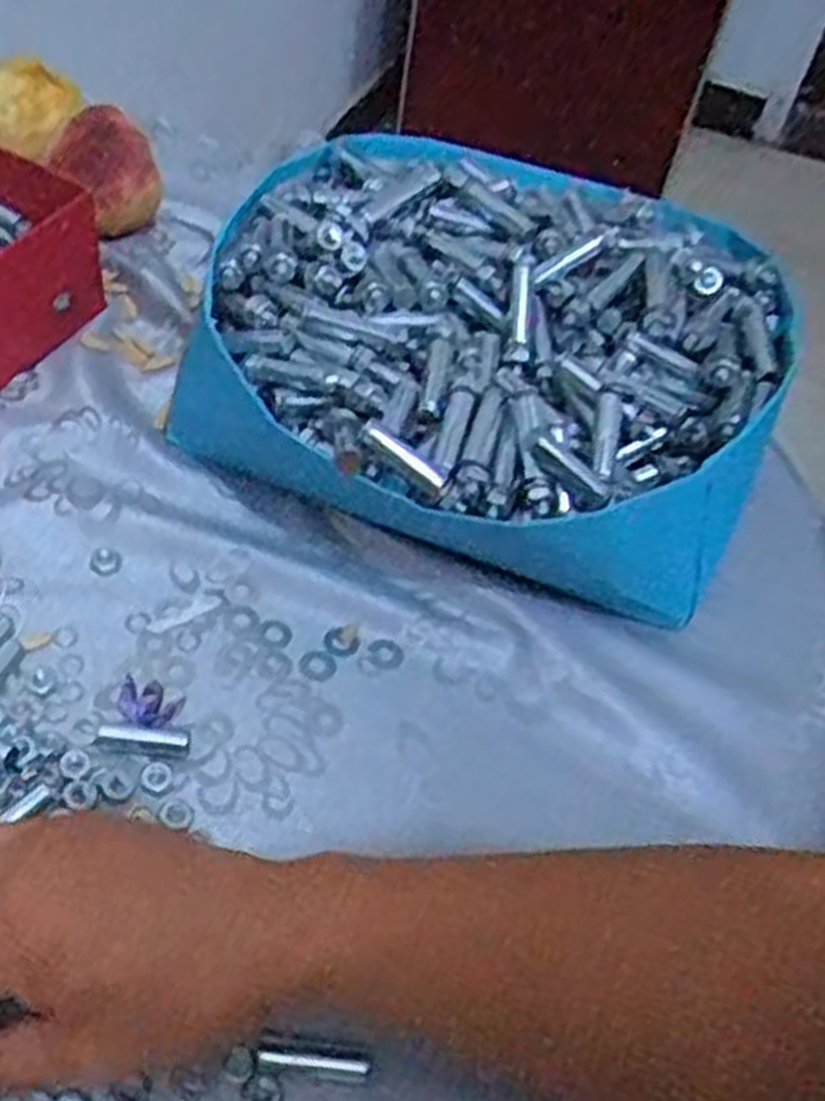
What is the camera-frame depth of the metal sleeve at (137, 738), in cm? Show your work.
Edge pixels: (95, 735), (191, 744)
Physical size across the line of sight ≈ 4.1 cm
Size in the image = √((191 - 95)² + (744 - 735)²) = 96 px
Focal length ≈ 1070 px
Depth = focal length · physical size / size in the image = 1070 · 4.1 / 96 = 45.7 cm
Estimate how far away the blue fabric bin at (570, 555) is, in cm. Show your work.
Edge pixels: (213, 247), (767, 448)
Physical size across the line of sight ≈ 29.8 cm
Size in the image = √((767 - 213)² + (448 - 247)²) = 589 px
Depth = focal length · physical size / size in the image = 1070 · 29.8 / 589 = 54.1 cm
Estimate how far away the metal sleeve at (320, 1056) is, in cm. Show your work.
Edge pixels: (255, 1048), (372, 1068)
Physical size across the line of sight ≈ 4.1 cm
Size in the image = √((372 - 255)² + (1068 - 1048)²) = 119 px
Depth = focal length · physical size / size in the image = 1070 · 4.1 / 119 = 36.9 cm
